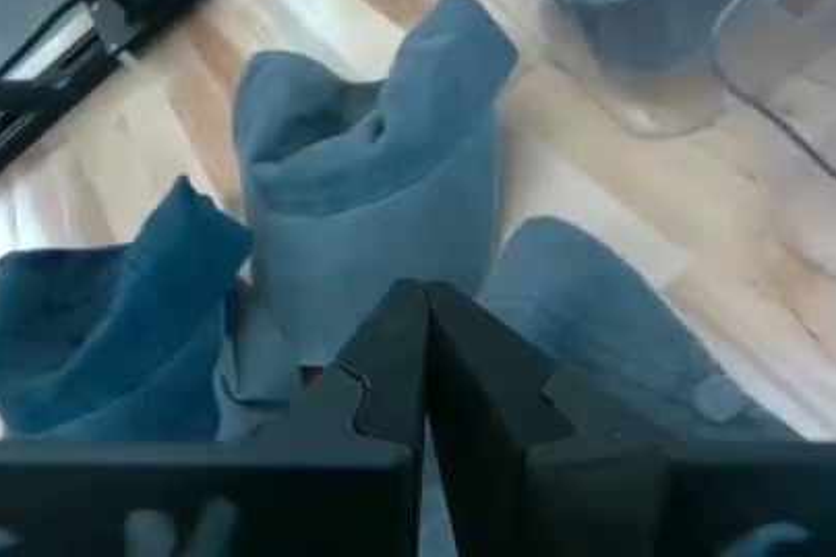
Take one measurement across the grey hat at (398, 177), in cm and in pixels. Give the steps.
Physical size ~ 13.8 cm
Edges: (244, 193), (497, 168)
Size in pixels = sqrt((497 - 244)**2 + (193 - 168)**2) = 254 px
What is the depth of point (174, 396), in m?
0.32
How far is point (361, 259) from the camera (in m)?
0.33
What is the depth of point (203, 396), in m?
0.33
